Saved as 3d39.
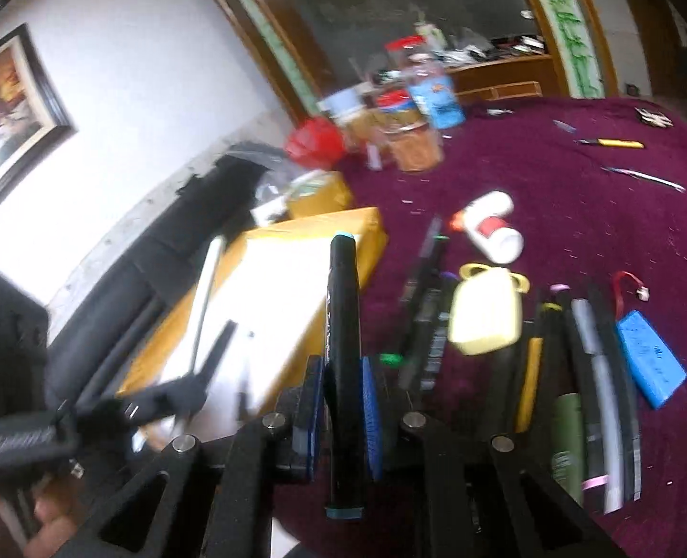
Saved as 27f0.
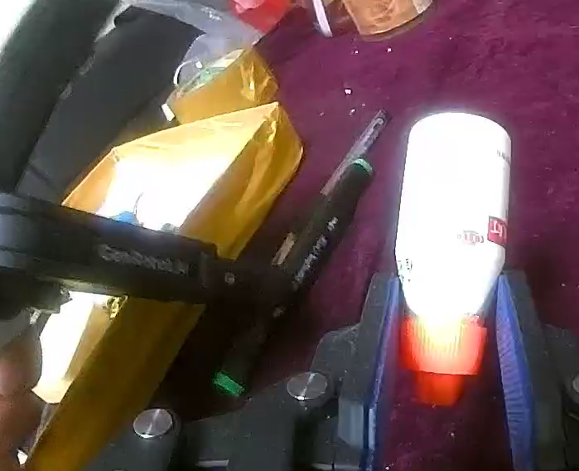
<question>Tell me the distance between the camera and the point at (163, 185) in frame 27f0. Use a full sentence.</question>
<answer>Measured from the camera, the point at (163, 185) in frame 27f0 is 43.1 cm away.</answer>
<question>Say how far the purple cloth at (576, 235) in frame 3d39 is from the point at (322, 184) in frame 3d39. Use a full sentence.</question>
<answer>Taking depth into account, the purple cloth at (576, 235) in frame 3d39 and the point at (322, 184) in frame 3d39 are 37.8 cm apart.</answer>
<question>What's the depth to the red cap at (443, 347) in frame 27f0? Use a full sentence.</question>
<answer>The distance between the camera and the red cap at (443, 347) in frame 27f0 comes out to 10.5 cm.</answer>
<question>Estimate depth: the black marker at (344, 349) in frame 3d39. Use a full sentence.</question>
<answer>Along the camera's viewing axis, the black marker at (344, 349) in frame 3d39 is 12.1 cm out.</answer>
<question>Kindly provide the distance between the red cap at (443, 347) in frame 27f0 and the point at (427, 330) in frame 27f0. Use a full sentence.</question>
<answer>The distance from the red cap at (443, 347) in frame 27f0 to the point at (427, 330) in frame 27f0 is 0.5 cm.</answer>
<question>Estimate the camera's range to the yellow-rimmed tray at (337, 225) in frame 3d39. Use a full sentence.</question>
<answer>In camera coordinates, the yellow-rimmed tray at (337, 225) in frame 3d39 has a depth of 37.2 cm.</answer>
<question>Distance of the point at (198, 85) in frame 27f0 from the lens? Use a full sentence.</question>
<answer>From the look of it, the point at (198, 85) in frame 27f0 is 51.8 cm from the camera.</answer>
